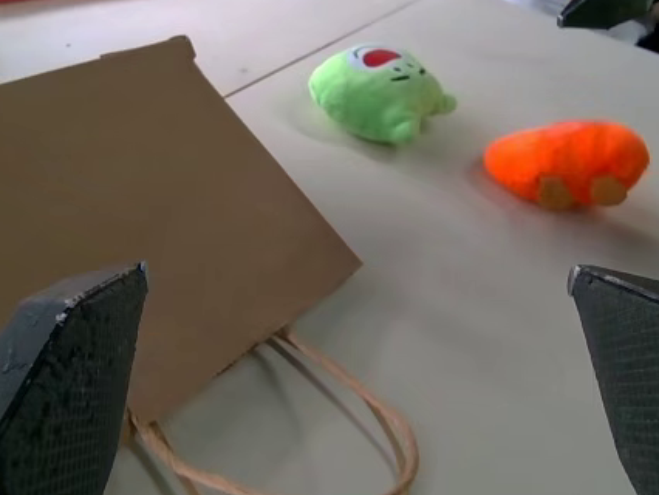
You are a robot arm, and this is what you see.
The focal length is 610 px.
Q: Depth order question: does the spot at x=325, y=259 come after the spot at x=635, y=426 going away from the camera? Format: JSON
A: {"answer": true}
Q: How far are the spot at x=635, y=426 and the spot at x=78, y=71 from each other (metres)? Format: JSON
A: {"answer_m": 0.254}
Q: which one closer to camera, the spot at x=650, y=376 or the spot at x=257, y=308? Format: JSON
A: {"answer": "spot at x=650, y=376"}
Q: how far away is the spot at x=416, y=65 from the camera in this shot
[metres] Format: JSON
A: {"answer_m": 0.429}
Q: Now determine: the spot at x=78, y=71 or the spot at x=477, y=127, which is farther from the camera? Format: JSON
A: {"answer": "spot at x=477, y=127"}
